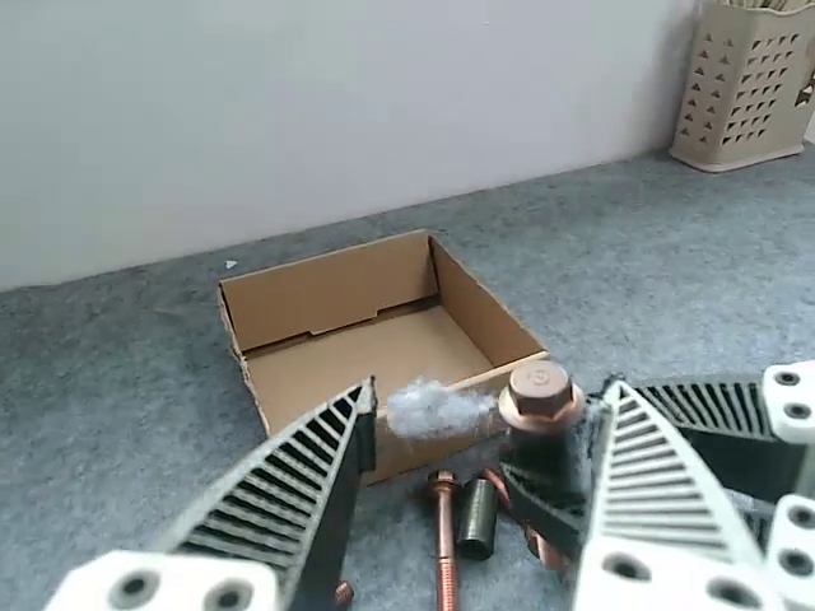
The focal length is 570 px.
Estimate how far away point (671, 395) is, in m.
0.158
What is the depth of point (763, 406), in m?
0.139
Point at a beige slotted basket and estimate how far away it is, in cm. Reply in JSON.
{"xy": [750, 84], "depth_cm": 56.1}
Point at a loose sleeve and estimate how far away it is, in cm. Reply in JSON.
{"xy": [478, 516], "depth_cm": 27.7}
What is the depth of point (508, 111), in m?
0.550
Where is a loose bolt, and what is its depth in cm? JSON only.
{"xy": [443, 533], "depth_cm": 27.7}
